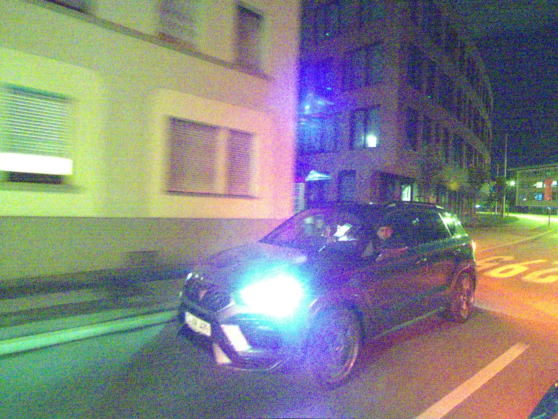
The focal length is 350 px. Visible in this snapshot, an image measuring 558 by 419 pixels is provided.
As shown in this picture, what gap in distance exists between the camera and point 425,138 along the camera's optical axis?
25.3 meters

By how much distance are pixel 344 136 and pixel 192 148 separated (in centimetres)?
1832

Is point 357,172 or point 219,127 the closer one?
point 219,127

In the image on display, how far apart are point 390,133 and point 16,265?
2075 centimetres

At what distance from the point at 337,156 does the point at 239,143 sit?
17247 millimetres

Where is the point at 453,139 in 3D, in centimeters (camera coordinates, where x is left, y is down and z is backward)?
(-1522, -587, -2945)

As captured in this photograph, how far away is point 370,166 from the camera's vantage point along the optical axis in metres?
23.3

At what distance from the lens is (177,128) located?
8025 millimetres

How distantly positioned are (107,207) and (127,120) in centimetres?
174

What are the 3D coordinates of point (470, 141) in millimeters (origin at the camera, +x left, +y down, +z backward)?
(-19532, -6603, -34422)

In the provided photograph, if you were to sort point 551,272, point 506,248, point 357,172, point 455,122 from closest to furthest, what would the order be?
point 551,272 < point 506,248 < point 357,172 < point 455,122

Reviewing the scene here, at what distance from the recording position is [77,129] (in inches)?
261

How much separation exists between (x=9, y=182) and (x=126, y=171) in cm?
187

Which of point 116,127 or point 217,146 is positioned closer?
point 116,127

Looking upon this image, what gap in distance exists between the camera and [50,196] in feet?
21.0

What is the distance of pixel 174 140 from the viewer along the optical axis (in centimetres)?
801

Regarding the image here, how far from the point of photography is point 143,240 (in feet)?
24.0

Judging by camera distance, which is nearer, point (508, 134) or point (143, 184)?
point (143, 184)

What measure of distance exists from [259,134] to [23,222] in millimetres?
5370

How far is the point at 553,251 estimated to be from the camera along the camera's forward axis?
11.7 metres

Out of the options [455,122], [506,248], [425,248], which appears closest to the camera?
[425,248]

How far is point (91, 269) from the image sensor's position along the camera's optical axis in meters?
6.78

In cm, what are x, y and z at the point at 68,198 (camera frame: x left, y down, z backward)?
(390, -20, -658)
